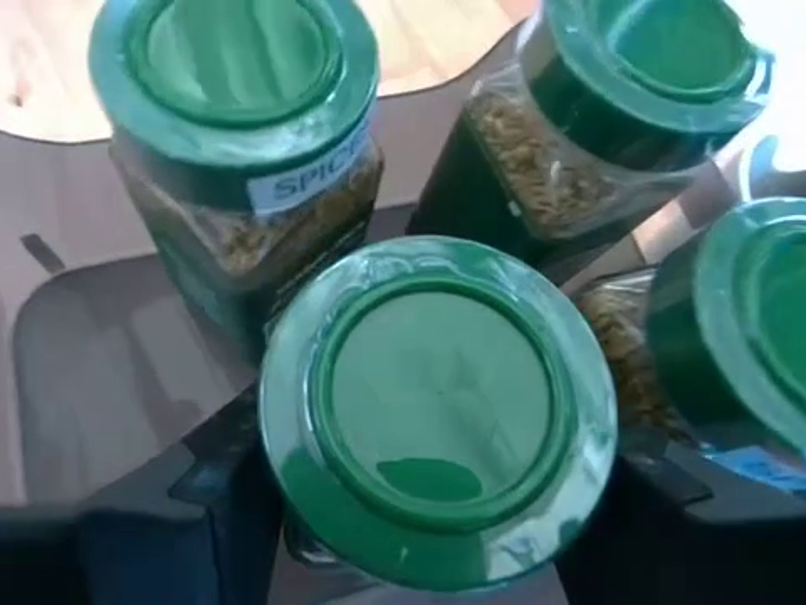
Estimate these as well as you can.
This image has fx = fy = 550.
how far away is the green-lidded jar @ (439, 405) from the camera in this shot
6.9 cm

